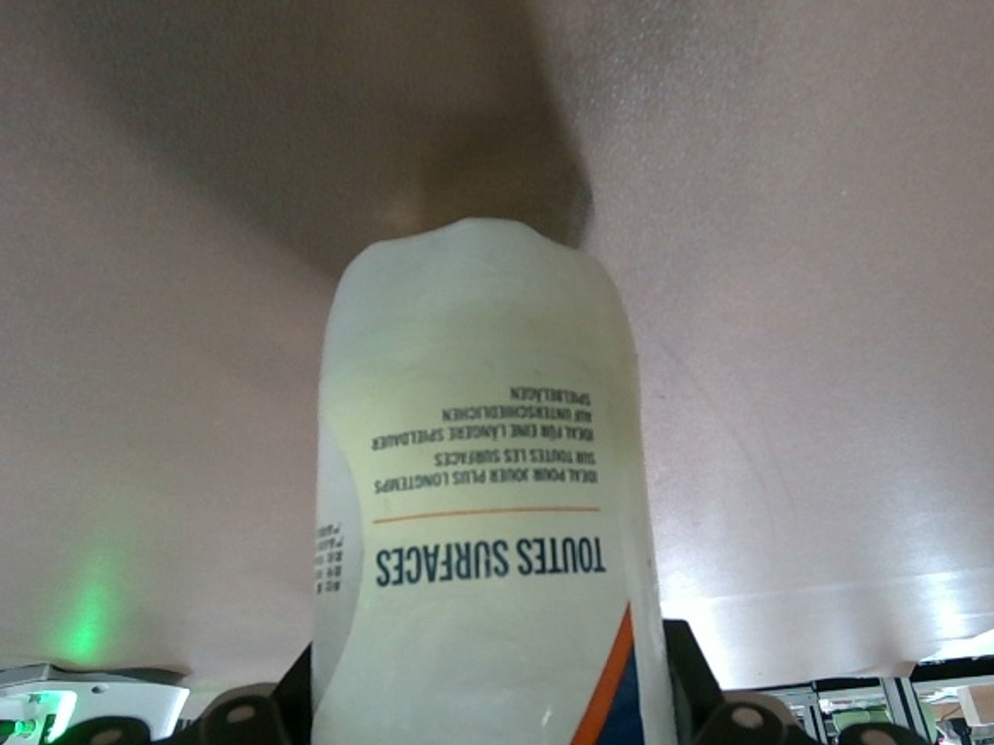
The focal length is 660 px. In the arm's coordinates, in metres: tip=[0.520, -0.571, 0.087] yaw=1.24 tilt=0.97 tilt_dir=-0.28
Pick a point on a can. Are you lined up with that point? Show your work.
Can: at (488, 546)
Spot straight below the gripper: (491, 345)
Error right in the picture ≈ 0.001 m
Error up in the picture ≈ 0.065 m (measured in the arm's xy plane; from this camera angle, the point appears below the landing spot)
Picture right, in the arm's axes = (cos(yaw), sin(yaw)) = (cos(1.24), sin(1.24)) = (0.325, 0.946)
Picture up, in the arm's axes = (-sin(yaw), cos(yaw)) = (-0.946, 0.325)
Move = error right × picture right + error up × picture up = 0.001 × (0.325, 0.946) + 0.065 × (-0.946, 0.325) = (-0.061, 0.022) m
Goal = tip + move = (0.520, -0.571) + (-0.061, 0.022) = (0.459, -0.549) m
Distance to move = √((-0.061)² + 0.022²) = 0.065 m
Lined up (within 0.02 m)? 0.065 ≥ 0.02, so no
